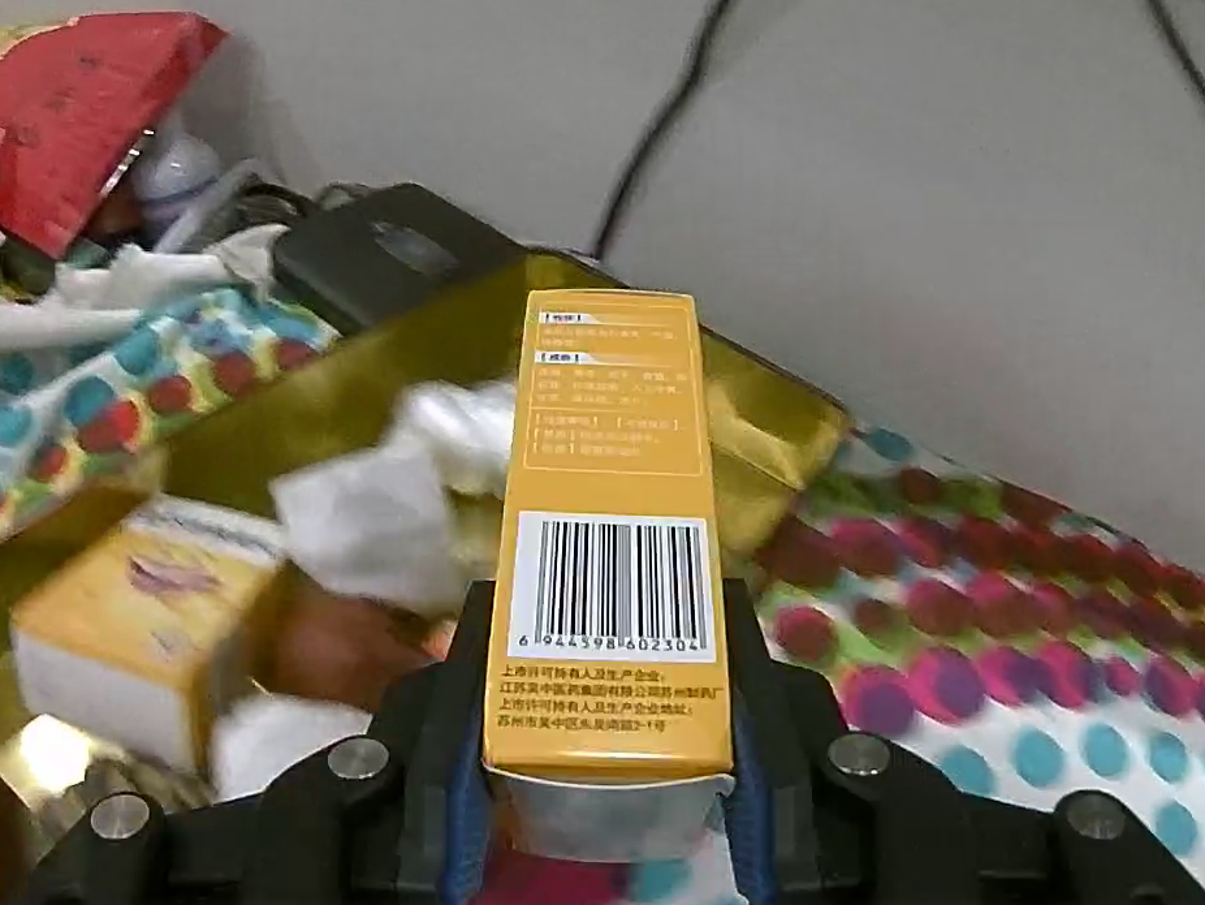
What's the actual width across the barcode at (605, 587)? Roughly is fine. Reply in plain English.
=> I'd put it at 25 mm.
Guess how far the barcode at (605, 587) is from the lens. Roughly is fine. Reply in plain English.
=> I'd estimate 99 mm.
